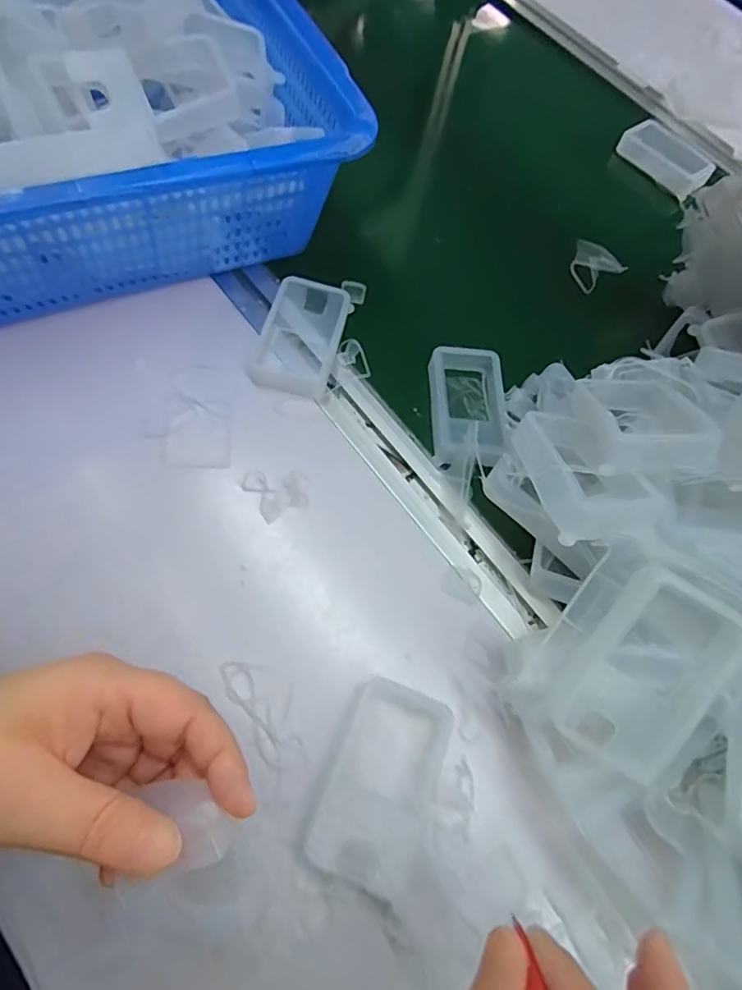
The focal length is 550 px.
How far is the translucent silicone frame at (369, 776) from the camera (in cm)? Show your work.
Edges: (417, 691), (344, 881)
Actual span: about 10.7 cm
Apparent span = sqrt((417 - 344)^2 + (881 - 691)^2) = 204 px
Depth = focal length * actual span / apparent span = 550 * 10.7 / 204 = 28.8 cm
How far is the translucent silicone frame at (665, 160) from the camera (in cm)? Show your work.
Edges: (627, 129), (703, 186)
Actual span: about 10.1 cm
Apparent span = sqrt((703 - 627)^2 + (186 - 129)^2) = 95 px
Depth = focal length * actual span / apparent span = 550 * 10.1 / 95 = 58.5 cm
